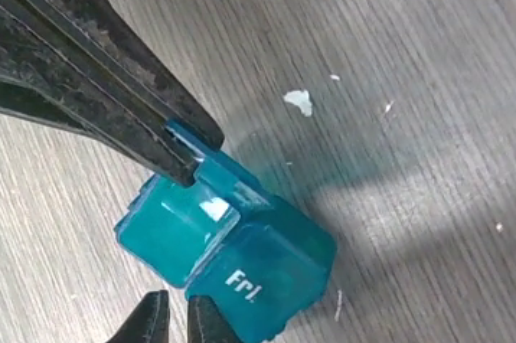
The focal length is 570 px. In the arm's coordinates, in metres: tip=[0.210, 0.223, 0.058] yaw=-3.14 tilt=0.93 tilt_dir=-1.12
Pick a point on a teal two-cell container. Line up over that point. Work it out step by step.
Teal two-cell container: at (224, 239)
Going straight down, the gripper lands at: (252, 283)
Offset right in the picture: about 0.010 m (measured parallel to the ground, though from here the point appears left of the landing spot)
Offset up in the picture: about 0.018 m
Picture right, in the arm's axes = (cos(yaw), sin(yaw)) = (cos(-3.14), sin(-3.14)) = (-1.000, -0.002)
Picture up, in the arm's axes = (-sin(yaw), cos(yaw)) = (0.002, -1.000)
Move = offset right * picture right + offset up * picture up = 0.010 * (-1.000, -0.002) + 0.018 * (0.002, -1.000) = (-0.010, -0.018) m
Target = tip + move = (0.210, 0.223) + (-0.010, -0.018) = (0.200, 0.205) m
Length of the move = sqrt((-0.010)^2 + (-0.018)^2) = 0.021 m
Lined up to begin with (within 0.02 m)? 0.021 >= 0.02, so no
